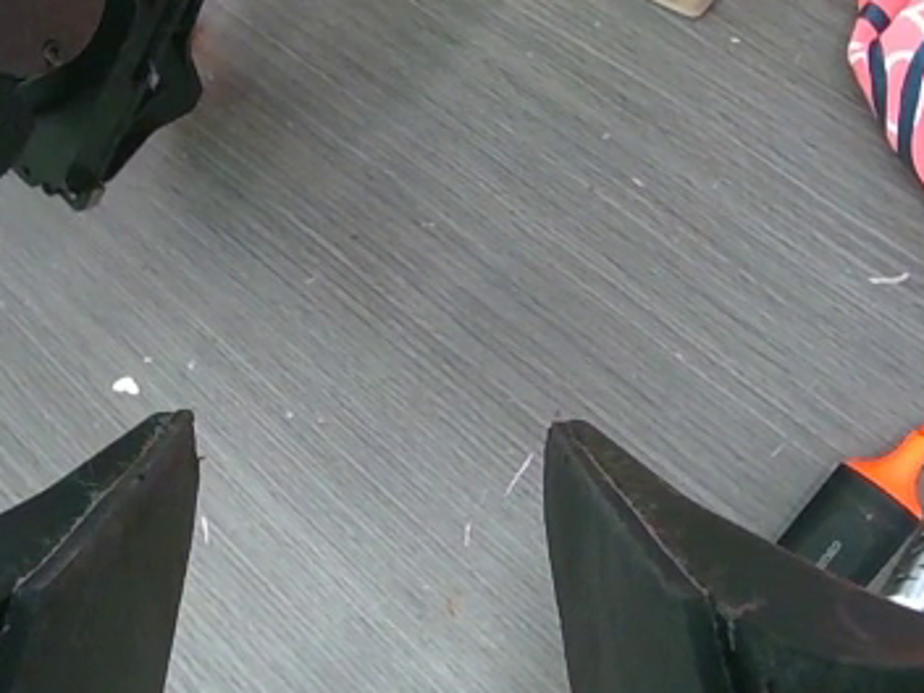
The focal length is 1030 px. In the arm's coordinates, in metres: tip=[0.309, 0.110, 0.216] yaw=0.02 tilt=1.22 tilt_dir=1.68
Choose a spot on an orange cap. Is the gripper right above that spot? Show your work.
Orange cap: pixel (896, 473)
Where the gripper would land: (512, 571)
Offset right in the image ≈ 0.118 m
Offset up in the image ≈ 0.025 m
Image right, in the arm's axes = (cos(yaw), sin(yaw)) = (cos(0.02), sin(0.02)) = (1.000, 0.020)
Image up, in the arm's axes = (-sin(yaw), cos(yaw)) = (-0.020, 1.000)
Move = offset right × image right + offset up × image up = 0.118 × (1.000, 0.020) + 0.025 × (-0.020, 1.000) = (0.117, 0.027) m
New position = tip + move = (0.309, 0.110) + (0.117, 0.027) = (0.426, 0.137) m
Distance to move = √(0.117² + 0.027²) = 0.120 m
Lined up (within 0.02 m)? 0.120 ≥ 0.02, so no
